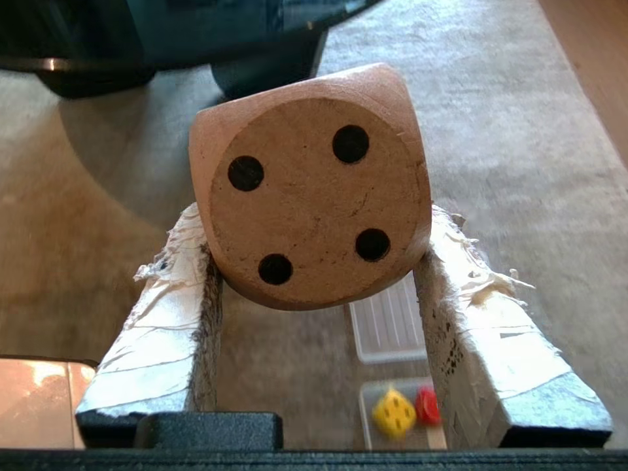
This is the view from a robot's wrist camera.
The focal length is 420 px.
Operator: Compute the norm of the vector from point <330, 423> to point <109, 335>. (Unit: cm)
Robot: 40.7cm
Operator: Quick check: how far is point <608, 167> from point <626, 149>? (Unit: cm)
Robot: 7.6cm
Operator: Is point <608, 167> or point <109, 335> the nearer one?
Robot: Point <109, 335>
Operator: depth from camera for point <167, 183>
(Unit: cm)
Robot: 85.6cm
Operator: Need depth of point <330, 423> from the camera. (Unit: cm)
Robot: 68.2cm
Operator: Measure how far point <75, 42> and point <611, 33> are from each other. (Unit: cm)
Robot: 131.4cm
